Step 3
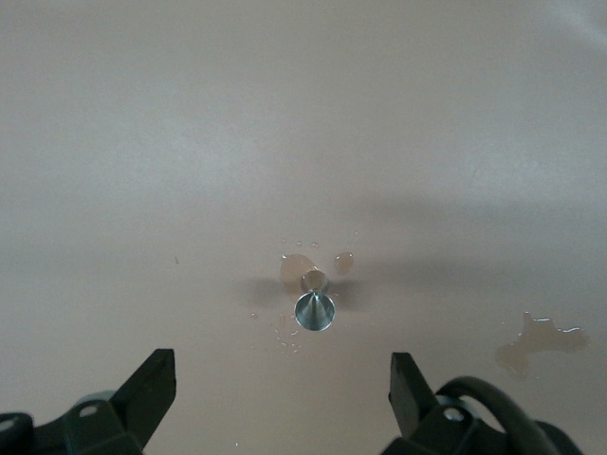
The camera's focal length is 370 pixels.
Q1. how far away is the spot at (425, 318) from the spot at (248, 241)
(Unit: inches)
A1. 11.4 inches

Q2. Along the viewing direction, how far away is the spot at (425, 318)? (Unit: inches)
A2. 21.7 inches

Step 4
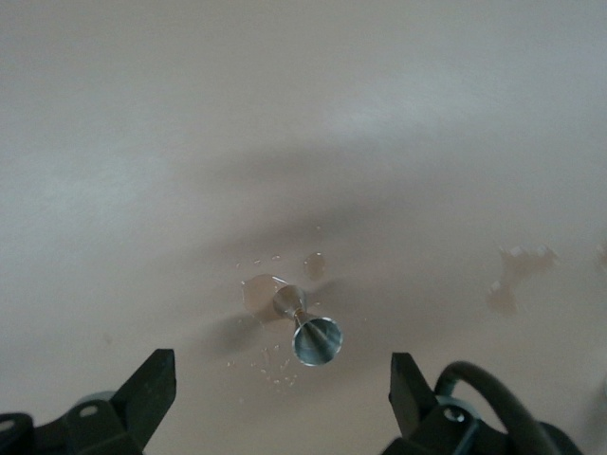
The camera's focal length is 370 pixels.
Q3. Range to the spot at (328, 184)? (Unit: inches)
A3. 17.5 inches

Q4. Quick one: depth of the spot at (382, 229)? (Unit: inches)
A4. 18.7 inches

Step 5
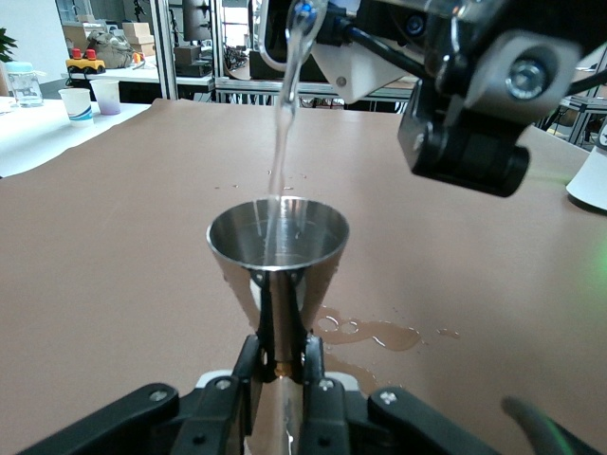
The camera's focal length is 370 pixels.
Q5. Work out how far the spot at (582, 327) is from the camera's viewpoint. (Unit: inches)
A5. 14.1 inches

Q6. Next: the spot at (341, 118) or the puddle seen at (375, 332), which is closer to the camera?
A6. the puddle seen at (375, 332)

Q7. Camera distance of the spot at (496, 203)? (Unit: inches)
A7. 24.0 inches

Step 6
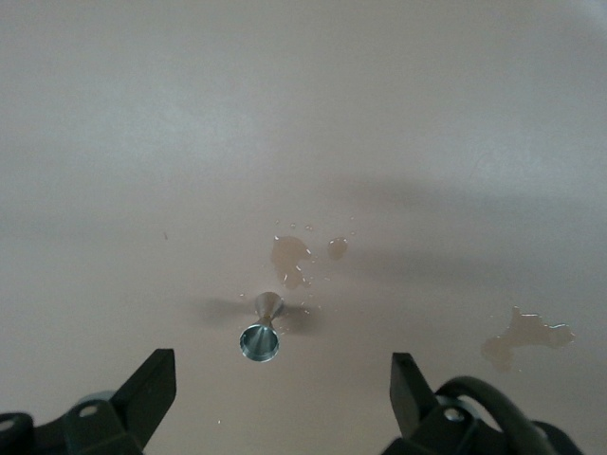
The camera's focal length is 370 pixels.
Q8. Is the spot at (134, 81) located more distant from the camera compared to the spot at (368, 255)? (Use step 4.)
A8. no

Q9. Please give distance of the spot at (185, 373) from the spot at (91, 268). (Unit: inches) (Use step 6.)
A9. 8.3 inches

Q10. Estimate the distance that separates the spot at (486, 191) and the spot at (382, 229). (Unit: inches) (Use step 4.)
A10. 6.5 inches

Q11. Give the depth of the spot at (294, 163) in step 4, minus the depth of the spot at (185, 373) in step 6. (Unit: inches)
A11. -5.5 inches

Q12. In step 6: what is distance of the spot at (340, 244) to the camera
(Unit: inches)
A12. 20.8 inches

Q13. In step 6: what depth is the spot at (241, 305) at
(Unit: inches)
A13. 21.5 inches

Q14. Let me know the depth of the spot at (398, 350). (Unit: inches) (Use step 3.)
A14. 22.0 inches

